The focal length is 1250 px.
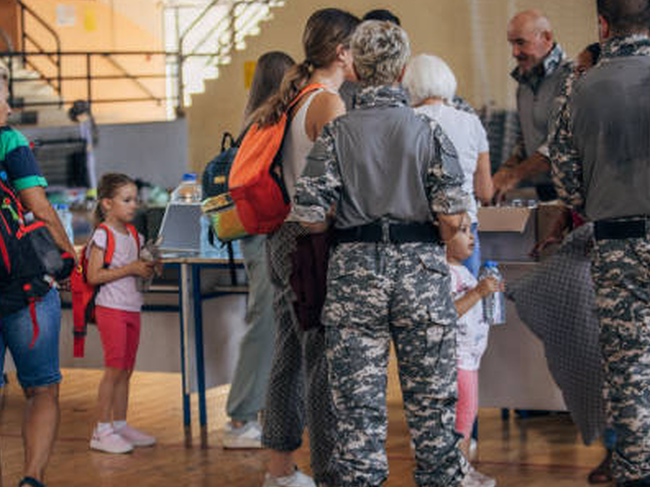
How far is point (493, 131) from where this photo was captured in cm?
1439

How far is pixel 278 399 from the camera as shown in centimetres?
423

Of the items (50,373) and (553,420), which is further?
(553,420)

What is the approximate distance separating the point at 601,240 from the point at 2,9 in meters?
17.6

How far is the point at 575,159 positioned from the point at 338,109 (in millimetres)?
730

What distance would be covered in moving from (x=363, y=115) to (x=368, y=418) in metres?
0.85

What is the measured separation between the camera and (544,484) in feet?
14.8

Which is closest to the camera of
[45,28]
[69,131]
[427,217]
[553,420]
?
[427,217]

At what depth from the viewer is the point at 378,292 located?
3446mm

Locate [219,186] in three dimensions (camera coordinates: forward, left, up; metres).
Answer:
(4.82, 0.41, 0.22)

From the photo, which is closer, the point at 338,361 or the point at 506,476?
the point at 338,361

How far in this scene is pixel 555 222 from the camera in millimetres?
4590

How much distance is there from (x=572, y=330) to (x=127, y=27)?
1759 centimetres

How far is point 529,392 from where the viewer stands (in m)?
5.02

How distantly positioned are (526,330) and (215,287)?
5.06ft

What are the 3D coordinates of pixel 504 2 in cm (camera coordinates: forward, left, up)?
(1474, -212, 284)

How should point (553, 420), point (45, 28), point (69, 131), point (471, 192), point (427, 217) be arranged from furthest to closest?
point (45, 28) → point (69, 131) → point (553, 420) → point (471, 192) → point (427, 217)

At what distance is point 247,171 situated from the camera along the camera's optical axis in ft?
12.9

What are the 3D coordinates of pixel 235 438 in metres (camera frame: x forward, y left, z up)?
(5.24, 0.38, -0.82)

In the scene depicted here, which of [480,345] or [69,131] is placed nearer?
[480,345]

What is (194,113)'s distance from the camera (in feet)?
56.7

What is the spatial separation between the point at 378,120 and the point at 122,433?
7.94ft

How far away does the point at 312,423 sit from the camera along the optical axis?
402 cm
